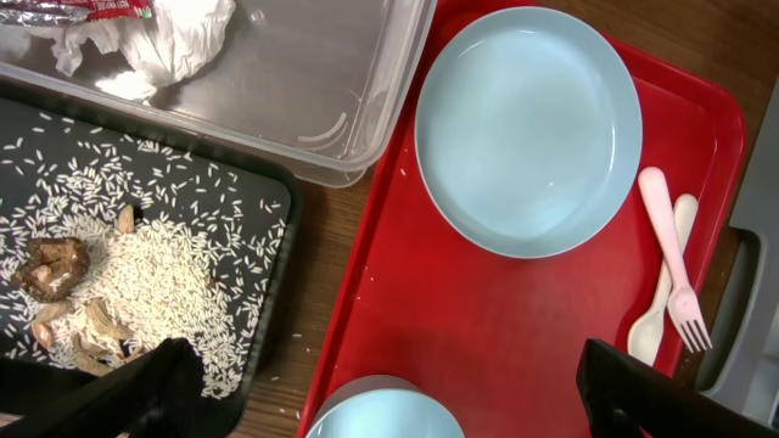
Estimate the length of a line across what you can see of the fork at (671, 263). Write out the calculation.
Actual span ≈ 16.3 cm
Edges: (645, 168), (696, 351)
Span in pixels = sqrt((696 - 645)^2 + (351 - 168)^2) = 190 px
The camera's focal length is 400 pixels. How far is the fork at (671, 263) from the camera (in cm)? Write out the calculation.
Depth = focal length * actual span / span in pixels = 400 * 16.3 / 190 = 34.3 cm
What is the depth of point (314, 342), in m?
0.297
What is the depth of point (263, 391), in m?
0.292
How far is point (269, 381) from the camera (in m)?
0.293
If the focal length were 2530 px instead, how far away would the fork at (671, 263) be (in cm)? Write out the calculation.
Depth = focal length * actual span / span in pixels = 2530 * 16.3 / 190 = 217.0 cm
